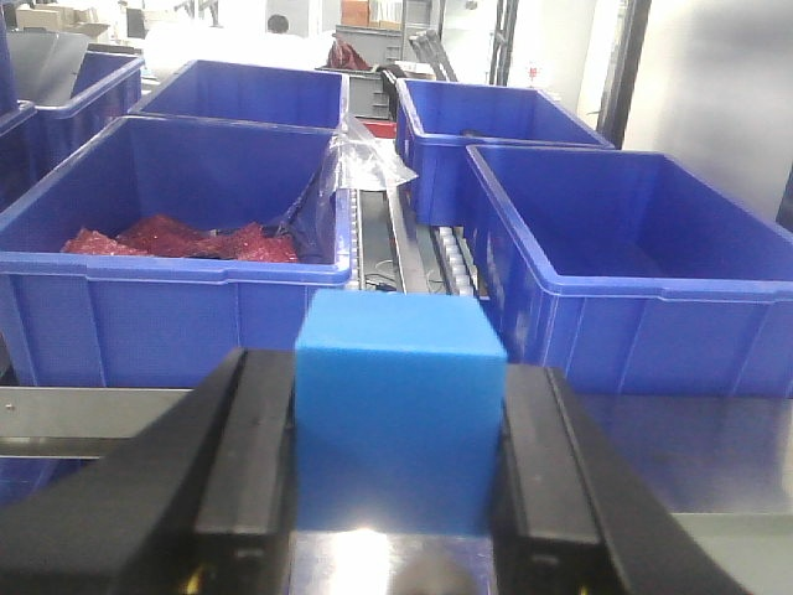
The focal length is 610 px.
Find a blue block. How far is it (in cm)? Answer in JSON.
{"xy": [399, 422], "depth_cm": 9.7}
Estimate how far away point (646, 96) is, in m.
1.24
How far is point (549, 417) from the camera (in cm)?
9.7
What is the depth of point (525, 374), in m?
0.11
